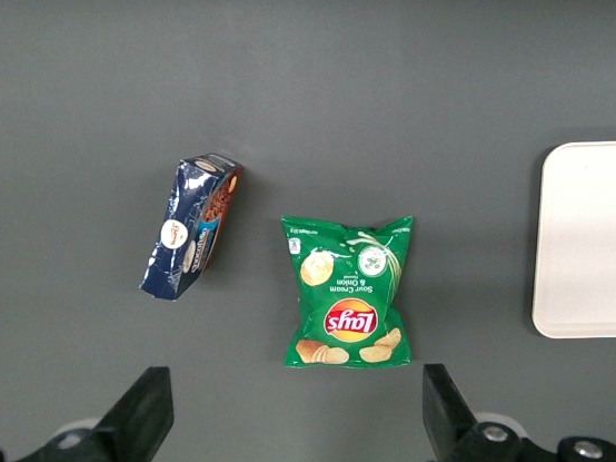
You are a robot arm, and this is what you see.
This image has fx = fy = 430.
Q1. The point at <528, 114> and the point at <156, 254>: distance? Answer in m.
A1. 0.467 m.

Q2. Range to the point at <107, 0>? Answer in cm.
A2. 51.2 cm.

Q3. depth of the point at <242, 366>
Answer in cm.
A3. 61.1 cm.

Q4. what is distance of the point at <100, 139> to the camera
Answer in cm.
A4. 54.7 cm.

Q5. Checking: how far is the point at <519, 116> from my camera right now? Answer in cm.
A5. 51.8 cm.

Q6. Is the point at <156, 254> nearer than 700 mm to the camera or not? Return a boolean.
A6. True

